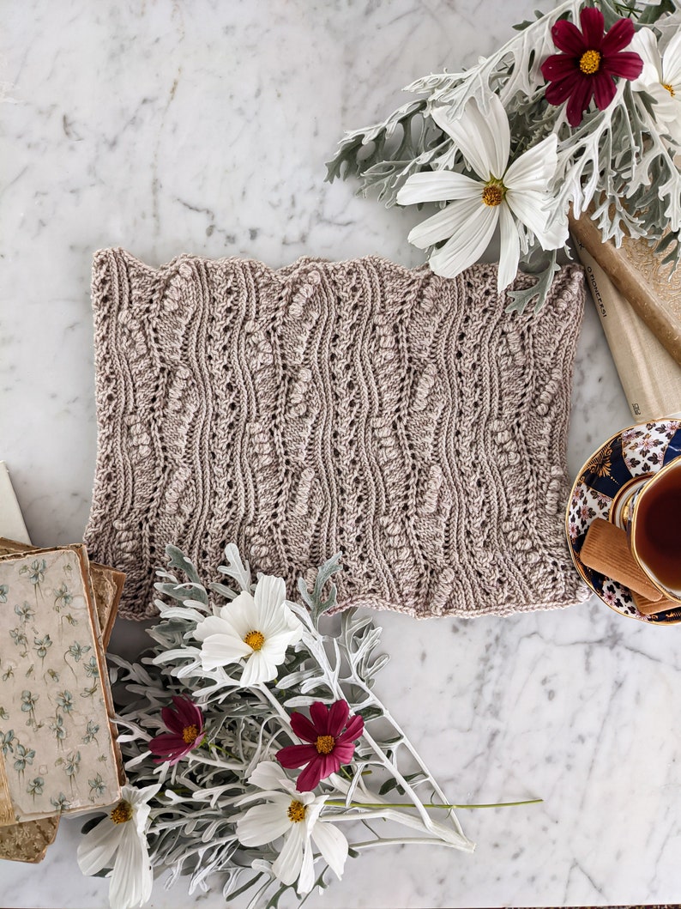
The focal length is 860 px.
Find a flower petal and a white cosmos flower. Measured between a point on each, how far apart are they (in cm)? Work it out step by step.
Flower petal: at (508, 249), depth ≈ 50.3 cm
White cosmos flower: at (485, 195), depth ≈ 50.9 cm
Gap across the image ≈ 3.6 cm
Depth gap = 50.9 − 50.3 = 0.6 cm
Total distance = √(gap across the image² + depth gap²) = √(3.6² + 0.6²) = 3.6 cm
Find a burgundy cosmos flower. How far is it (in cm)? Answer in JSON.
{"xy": [588, 63], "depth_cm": 45.4}
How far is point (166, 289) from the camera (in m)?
0.550
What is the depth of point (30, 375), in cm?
56.6
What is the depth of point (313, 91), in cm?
57.4
